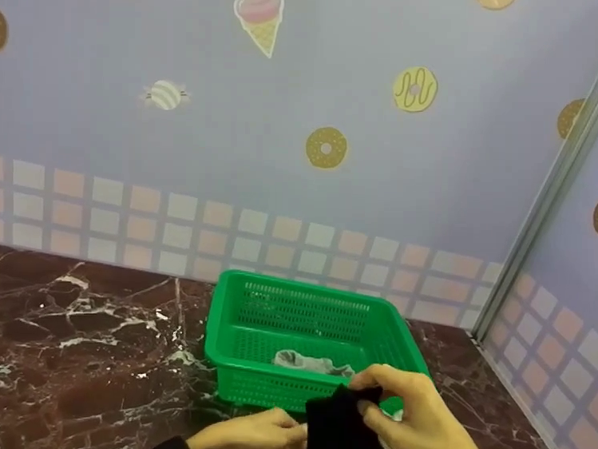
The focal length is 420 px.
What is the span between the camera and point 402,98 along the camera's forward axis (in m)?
0.863

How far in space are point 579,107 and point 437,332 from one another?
56.9 cm

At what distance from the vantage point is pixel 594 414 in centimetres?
74.0

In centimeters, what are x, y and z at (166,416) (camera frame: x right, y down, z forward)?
(-18.7, 27.0, 57.9)

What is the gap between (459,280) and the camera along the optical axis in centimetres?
102.5

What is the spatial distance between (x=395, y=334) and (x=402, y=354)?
0.154 ft

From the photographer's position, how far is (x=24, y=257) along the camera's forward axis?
84.2 centimetres

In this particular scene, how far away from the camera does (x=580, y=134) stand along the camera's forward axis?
887 millimetres

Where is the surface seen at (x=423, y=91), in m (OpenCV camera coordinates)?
(0.253, -0.267, 0.862)

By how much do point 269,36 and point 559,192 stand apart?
2.280ft

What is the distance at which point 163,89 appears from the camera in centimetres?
81.8

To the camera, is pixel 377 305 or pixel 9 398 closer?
pixel 9 398

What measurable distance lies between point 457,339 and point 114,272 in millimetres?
795

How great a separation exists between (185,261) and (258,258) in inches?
6.55

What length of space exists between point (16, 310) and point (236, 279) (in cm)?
37.2

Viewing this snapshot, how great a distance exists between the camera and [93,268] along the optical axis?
34.25 inches

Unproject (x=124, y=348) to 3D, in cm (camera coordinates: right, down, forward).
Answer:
(-28.7, 20.5, 67.9)

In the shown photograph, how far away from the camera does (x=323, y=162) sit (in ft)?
2.929

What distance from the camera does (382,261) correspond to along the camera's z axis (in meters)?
0.991
